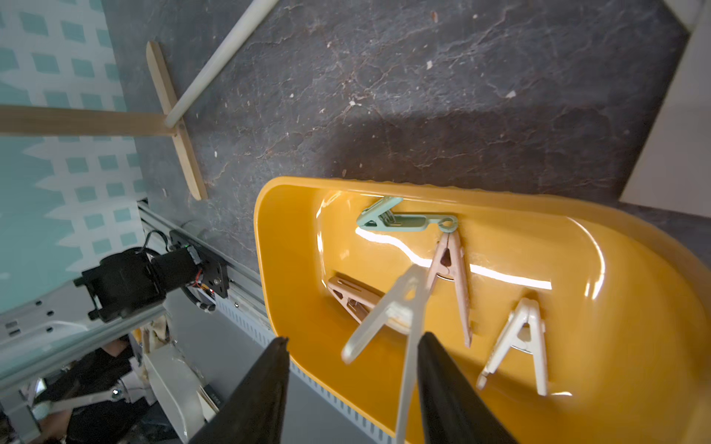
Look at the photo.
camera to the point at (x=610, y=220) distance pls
approximately 3.3 inches
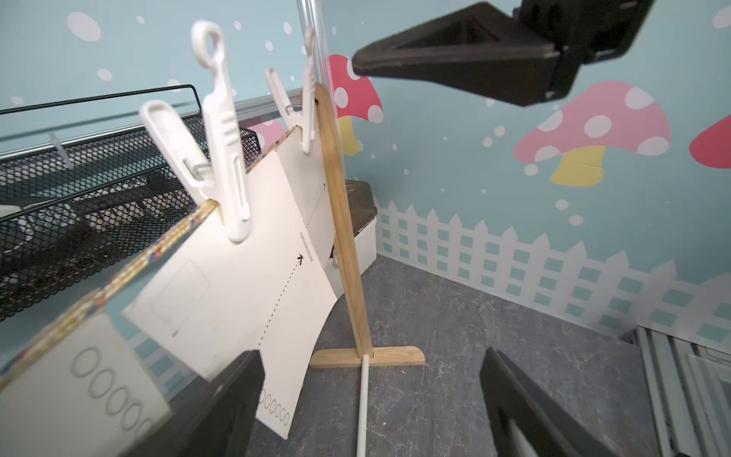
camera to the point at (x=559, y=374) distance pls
approximately 17.4 inches
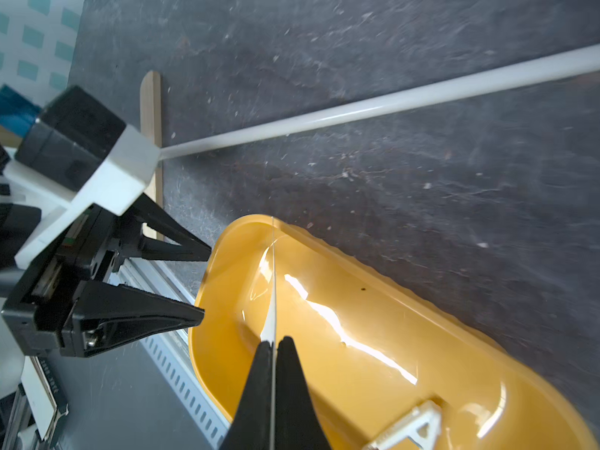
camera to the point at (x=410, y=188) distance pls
approximately 8.4 inches
